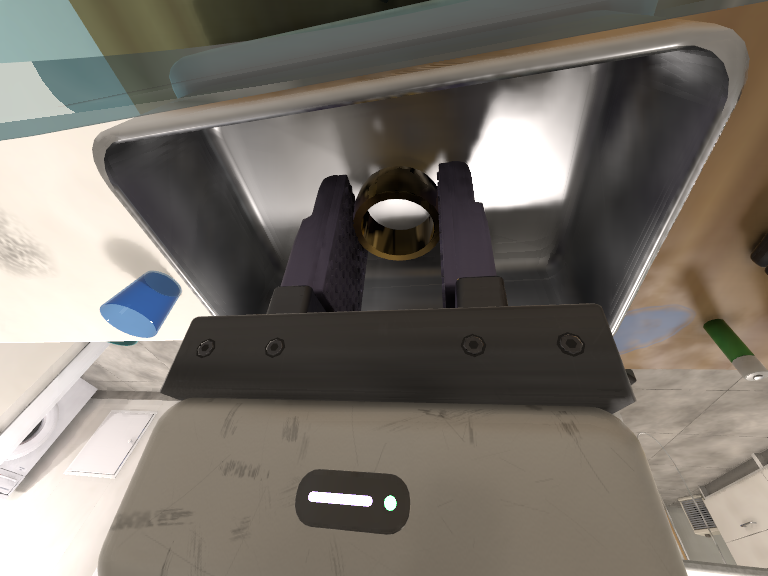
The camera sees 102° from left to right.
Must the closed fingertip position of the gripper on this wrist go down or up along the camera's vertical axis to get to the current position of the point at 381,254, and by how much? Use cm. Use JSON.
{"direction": "down", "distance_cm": 1.9}

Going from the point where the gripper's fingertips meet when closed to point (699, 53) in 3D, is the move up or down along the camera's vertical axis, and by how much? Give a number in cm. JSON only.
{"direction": "up", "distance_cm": 1.8}

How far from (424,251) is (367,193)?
0.109 ft

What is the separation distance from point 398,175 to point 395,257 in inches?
1.34

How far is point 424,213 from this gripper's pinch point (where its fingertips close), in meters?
0.033

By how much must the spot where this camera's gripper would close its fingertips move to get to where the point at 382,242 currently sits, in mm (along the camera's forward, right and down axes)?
(6, -7, 13)

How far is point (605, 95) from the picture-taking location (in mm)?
112

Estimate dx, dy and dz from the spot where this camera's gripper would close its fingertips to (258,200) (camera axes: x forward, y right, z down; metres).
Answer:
(0.035, -0.071, -0.013)

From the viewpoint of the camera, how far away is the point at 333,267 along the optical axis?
9.4 centimetres

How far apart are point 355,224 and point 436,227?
3.1 centimetres

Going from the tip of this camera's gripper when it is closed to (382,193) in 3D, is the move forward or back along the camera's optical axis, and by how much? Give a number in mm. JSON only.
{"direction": "back", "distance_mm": 20}

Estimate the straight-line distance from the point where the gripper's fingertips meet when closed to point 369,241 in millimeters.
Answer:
18

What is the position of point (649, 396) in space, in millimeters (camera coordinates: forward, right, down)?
(1910, 1623, 663)

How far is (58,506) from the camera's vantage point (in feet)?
6.902

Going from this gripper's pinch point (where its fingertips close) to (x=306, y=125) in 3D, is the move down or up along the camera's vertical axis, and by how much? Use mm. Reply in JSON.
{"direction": "up", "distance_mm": 37}

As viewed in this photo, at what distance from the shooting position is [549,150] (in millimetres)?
130

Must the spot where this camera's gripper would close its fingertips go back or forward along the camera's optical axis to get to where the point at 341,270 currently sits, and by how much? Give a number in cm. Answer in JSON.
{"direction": "back", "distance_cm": 2.5}

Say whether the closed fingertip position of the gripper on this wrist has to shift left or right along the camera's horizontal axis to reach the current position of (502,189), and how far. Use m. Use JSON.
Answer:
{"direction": "right", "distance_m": 0.048}

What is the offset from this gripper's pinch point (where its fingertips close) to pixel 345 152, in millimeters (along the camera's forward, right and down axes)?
(13, -23, -28)

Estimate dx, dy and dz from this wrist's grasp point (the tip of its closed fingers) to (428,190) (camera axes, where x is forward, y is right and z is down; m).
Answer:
(-0.016, 0.010, -0.002)
